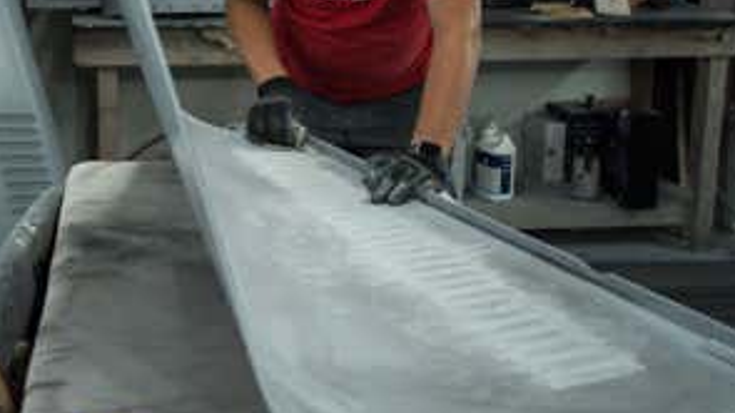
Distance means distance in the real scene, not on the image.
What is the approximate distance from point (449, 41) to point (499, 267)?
859mm

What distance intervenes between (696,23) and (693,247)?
83cm

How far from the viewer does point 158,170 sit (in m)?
1.54

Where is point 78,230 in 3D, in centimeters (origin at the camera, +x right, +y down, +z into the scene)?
(-35, 3, 121)

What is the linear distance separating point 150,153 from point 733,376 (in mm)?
3223

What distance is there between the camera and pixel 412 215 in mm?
1310

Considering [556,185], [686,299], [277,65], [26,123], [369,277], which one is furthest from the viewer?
[556,185]

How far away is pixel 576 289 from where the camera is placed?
107cm

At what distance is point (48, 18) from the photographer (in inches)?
143

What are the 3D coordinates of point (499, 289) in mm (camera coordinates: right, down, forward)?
(128, 81, 1064)

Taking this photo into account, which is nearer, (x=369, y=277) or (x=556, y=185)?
(x=369, y=277)

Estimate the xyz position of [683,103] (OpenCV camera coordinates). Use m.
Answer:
(1.19, -0.41, 4.14)

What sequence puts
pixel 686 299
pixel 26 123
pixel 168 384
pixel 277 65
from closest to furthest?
pixel 168 384 → pixel 277 65 → pixel 26 123 → pixel 686 299

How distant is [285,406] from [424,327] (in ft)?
0.89

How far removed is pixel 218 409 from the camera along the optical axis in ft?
2.65

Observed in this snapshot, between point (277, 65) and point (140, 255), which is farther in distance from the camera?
point (277, 65)

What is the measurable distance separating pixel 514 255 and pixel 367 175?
0.30 meters

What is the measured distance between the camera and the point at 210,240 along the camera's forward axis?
0.89 metres

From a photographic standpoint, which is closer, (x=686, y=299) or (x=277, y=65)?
(x=277, y=65)

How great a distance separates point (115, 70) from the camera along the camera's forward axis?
10.9 feet

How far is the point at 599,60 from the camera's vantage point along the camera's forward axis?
4.25 meters

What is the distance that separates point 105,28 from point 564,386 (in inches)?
104

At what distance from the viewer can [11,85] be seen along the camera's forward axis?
2383 mm
